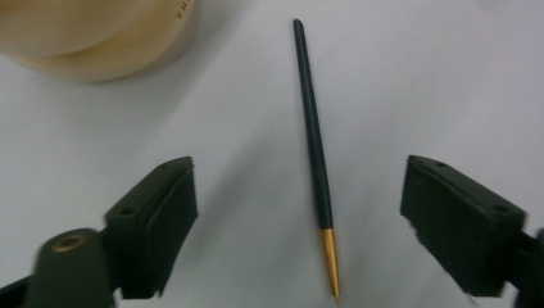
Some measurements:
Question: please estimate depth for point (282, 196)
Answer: 0.148 m, roughly.

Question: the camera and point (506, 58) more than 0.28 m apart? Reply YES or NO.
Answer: NO

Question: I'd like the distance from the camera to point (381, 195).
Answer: Approximately 0.150 m.

